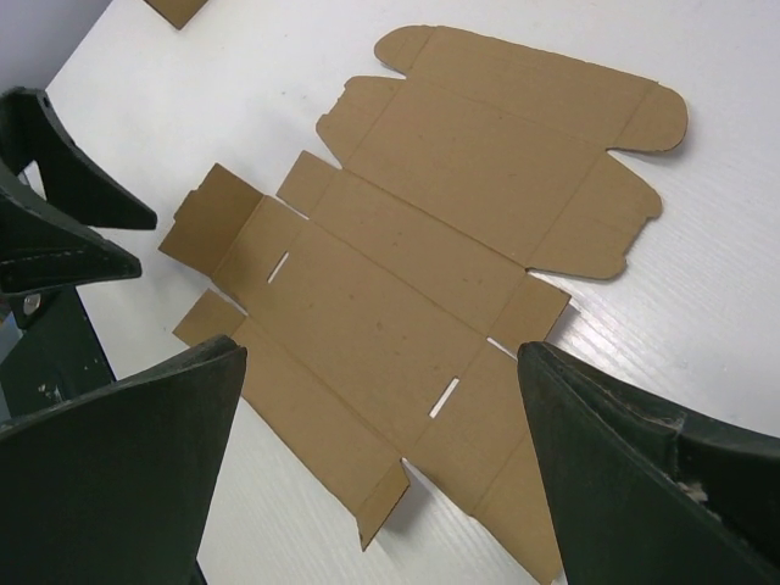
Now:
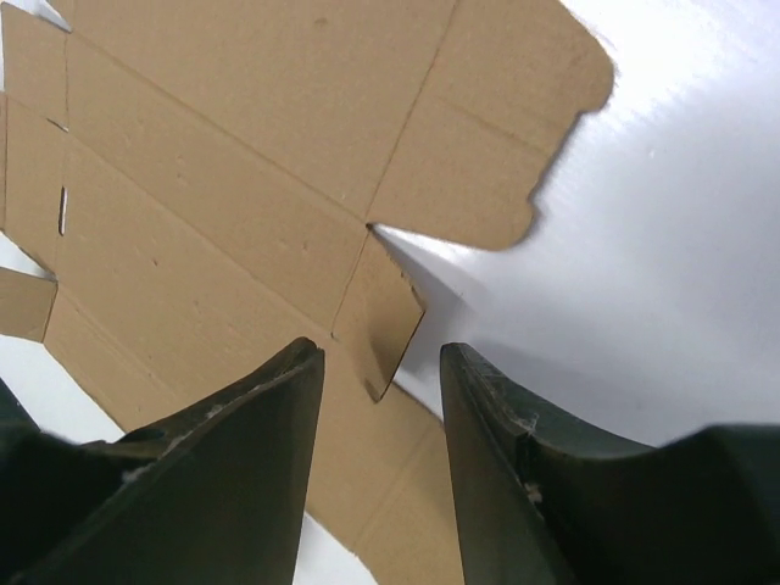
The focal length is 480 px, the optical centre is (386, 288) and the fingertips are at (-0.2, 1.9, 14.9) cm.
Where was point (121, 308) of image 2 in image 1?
[304, 332]
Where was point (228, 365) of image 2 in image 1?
[393, 367]
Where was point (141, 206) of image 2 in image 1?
[353, 262]
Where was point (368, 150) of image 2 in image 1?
[532, 231]
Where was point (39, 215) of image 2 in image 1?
[253, 269]
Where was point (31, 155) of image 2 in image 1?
[267, 232]
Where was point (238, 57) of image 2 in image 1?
[458, 186]
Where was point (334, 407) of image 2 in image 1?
[477, 389]
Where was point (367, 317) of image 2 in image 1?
[519, 322]
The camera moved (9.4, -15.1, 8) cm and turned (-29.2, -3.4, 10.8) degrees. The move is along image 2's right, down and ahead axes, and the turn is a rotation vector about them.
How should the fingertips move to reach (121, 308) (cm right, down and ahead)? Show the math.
In image 1: (304, 332)
Lens distortion: small
With the camera's turn undone = (304, 332) rotated by (29.2, 3.4, -10.8) degrees = (314, 91)
Parallax in y = 91 − 308 = -217 px
Pixels from centre = 91 − 288 = -197 px
Depth = (focal length × move down − pixels from centre × move ahead) / parallax = (480 × (-15.1) − (-197) × 8) / (-217) = (-7248 − (-1576)) / (-217) = -5672 / (-217) = 26.1 cm
Right of the camera ≈ -14.6 cm
Down from the camera ≈ 1.1 cm
Offset = (right, down, depth) − fingertips = (-14.6, 1.1, 26.1) − (-0.2, 1.9, 14.9) = (-14.4, -0.8, 11.2) cm
Is that point where the fingertips would close? no
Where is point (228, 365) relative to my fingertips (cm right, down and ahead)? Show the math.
In image 1: (393, 367)
Lens distortion: small
With the camera's turn undone = (393, 367) rotated by (29.2, 3.4, -10.8) degrees = (414, 110)
Parallax in y = 110 − 365 = -255 px
Pixels from centre = 110 − 288 = -178 px
Depth = (focal length × move down − pixels from centre × move ahead) / parallax = (480 × (-15.1) − (-178) × 8) / (-255) = (-7248 − (-1424)) / (-255) = -5824 / (-255) = 22.8 cm
Right of the camera = (x − centre x) × depth / focal length = (228 − 386) × 22.8 / 480 = -7.5 cm
Down from the camera = (y − centre y) × depth / focal length = (365 − 288) × 22.8 / 480 = 3.7 cm
Offset = (right, down, depth) − fingertips = (-7.5, 3.7, 22.8) − (-0.2, 1.9, 14.9) = (-7.3, 1.8, 7.9) cm
Is that point where the fingertips would close? no
